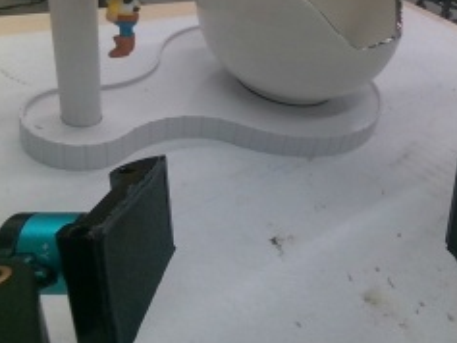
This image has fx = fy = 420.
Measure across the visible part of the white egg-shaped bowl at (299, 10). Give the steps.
Actual size ≈ 13.0 cm
Edges: (201, 26), (400, 26)
Size in pixels = 400 − 201 = 199 px
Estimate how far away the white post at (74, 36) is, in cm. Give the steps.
Actual size ≈ 1.9 cm
Edges: (52, 38), (96, 36)
Size in pixels = √((96 − 52)² + (38 − 36)²) = 44 px
Distance = focal length × actual size / size in pixels = 420 × 1.9 / 44 = 18.1 cm
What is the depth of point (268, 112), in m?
0.273
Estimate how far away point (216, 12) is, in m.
0.238
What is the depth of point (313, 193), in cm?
24.2
